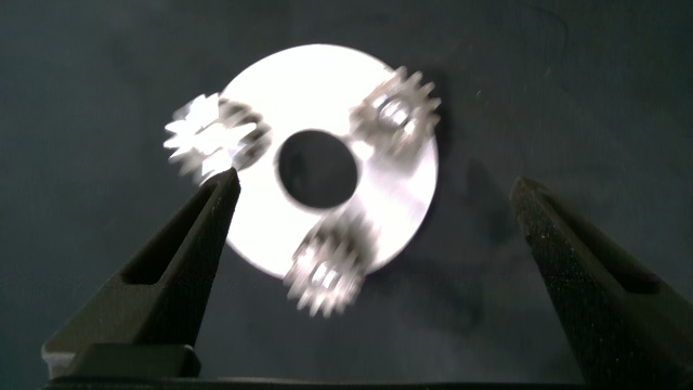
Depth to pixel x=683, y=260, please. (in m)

0.207 meters

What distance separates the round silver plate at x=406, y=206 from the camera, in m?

0.202 meters

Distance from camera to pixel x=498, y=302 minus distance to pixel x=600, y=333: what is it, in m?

0.142 meters

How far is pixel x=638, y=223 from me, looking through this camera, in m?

0.204 meters

